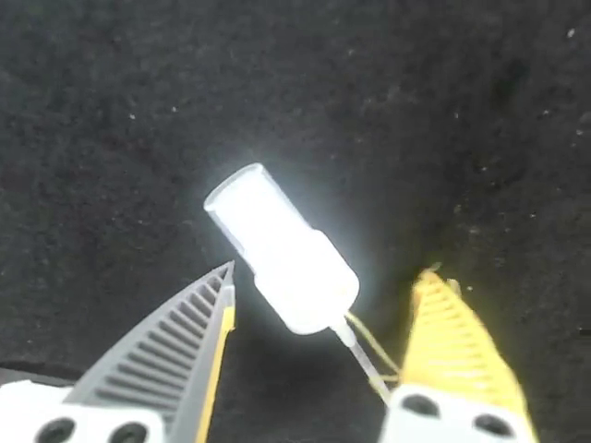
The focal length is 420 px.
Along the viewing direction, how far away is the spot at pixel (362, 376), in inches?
5.8 inches

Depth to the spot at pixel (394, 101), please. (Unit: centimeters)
10.2 centimeters

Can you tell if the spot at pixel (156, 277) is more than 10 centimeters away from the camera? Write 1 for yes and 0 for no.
1

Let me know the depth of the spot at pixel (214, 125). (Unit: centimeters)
10.5 centimeters

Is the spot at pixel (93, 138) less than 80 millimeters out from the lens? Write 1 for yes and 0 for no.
0

